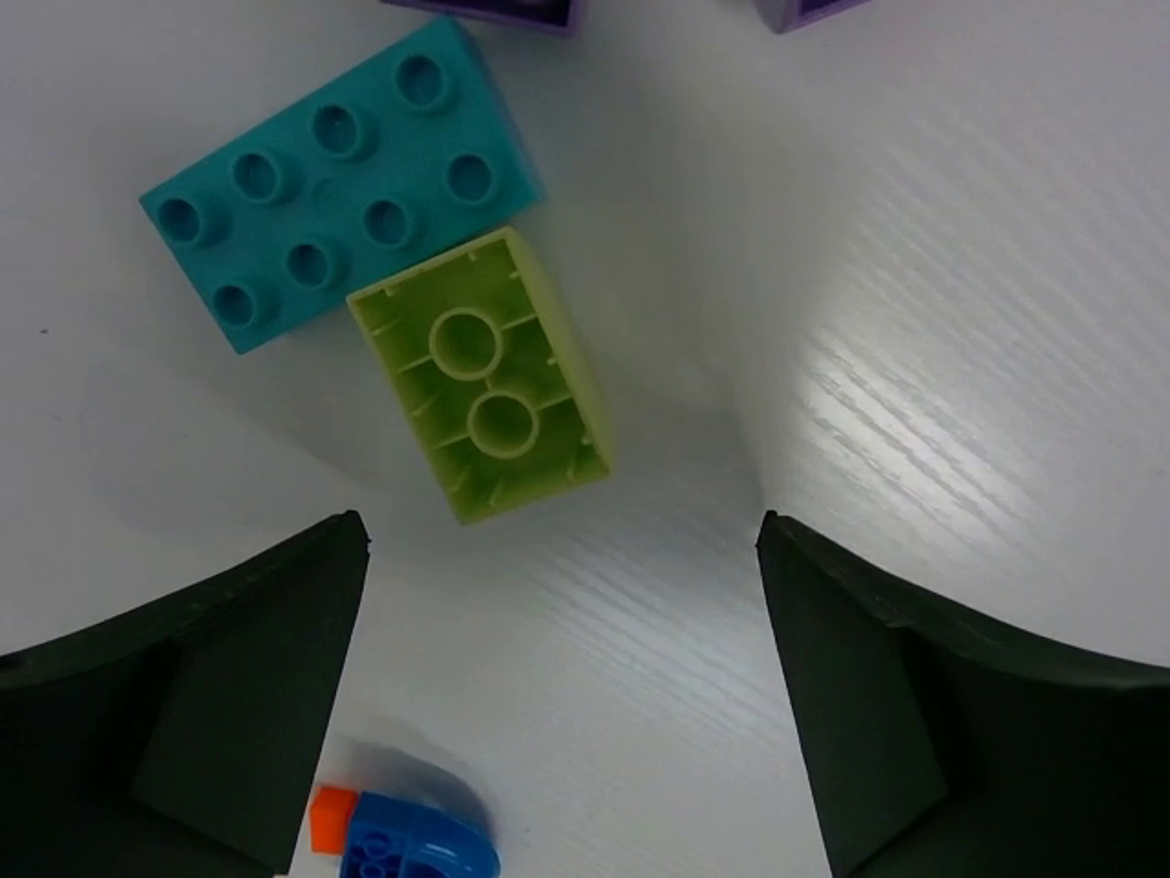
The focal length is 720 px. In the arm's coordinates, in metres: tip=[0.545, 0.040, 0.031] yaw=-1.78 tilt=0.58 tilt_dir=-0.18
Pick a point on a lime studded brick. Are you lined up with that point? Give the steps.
Lime studded brick: pixel (468, 330)
Spot straight below the gripper: (562, 509)
Gap right in the image: about -0.015 m
Gap up in the image: about 0.042 m
Image right, in the arm's axes = (cos(yaw), sin(yaw)) = (cos(-1.78), sin(-1.78)) = (-0.208, -0.978)
Image up, in the arm's axes = (-sin(yaw), cos(yaw)) = (0.978, -0.208)
Move = gap right * image right + gap up * image up = -0.015 * (-0.208, -0.978) + 0.042 * (0.978, -0.208) = (0.044, 0.006) m
Target = tip + move = (0.545, 0.040) + (0.044, 0.006) = (0.589, 0.046) m
Distance to move = sqrt(0.044^2 + 0.006^2) = 0.044 m
Lined up (within 0.02 m)? 0.044 >= 0.02, so no
